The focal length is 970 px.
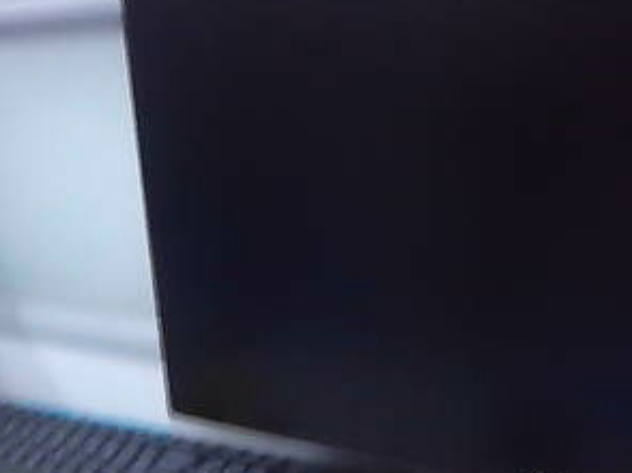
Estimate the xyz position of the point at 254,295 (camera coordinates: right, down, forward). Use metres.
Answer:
(-0.037, 0.035, 0.583)

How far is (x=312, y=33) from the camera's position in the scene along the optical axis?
0.522 m

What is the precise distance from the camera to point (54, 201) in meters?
0.825

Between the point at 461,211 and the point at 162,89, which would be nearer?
the point at 461,211

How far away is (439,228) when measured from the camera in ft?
1.640

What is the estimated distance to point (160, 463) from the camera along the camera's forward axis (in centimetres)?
71.0

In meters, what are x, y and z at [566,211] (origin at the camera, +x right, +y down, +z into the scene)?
(0.116, -0.011, 0.460)

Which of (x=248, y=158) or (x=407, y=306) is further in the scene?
(x=248, y=158)

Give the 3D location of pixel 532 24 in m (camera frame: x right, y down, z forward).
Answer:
(0.098, -0.096, 0.455)

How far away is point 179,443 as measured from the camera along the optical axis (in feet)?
2.440

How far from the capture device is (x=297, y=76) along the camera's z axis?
1.751 ft

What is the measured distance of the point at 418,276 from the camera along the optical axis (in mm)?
513

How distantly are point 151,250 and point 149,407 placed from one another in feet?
0.711

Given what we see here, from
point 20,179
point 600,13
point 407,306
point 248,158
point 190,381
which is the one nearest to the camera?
point 600,13

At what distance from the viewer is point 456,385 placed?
514mm

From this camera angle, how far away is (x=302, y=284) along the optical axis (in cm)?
56.0

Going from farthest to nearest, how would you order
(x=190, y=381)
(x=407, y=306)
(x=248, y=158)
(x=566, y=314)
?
(x=190, y=381), (x=248, y=158), (x=407, y=306), (x=566, y=314)

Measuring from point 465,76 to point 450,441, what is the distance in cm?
19.3

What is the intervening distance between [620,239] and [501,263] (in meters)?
0.059

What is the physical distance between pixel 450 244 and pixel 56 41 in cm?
42.5

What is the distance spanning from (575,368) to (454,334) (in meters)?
0.064

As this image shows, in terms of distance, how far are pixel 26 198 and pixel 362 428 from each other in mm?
424

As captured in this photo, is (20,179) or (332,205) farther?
(20,179)
